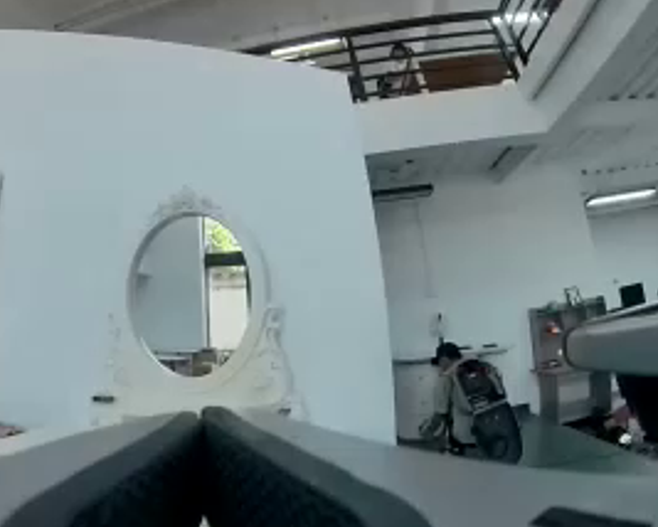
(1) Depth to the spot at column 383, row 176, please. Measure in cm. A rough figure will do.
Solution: It's 381 cm away.
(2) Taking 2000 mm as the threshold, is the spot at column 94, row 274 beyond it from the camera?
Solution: No.
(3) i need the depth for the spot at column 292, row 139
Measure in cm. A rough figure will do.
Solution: Looks like 132 cm.
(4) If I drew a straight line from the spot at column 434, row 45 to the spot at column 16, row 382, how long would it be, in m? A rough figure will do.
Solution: 4.26 m or so.
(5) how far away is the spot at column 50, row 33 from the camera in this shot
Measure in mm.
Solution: I'd estimate 1491 mm.
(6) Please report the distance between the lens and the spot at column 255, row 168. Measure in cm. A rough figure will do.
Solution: Estimated at 129 cm.
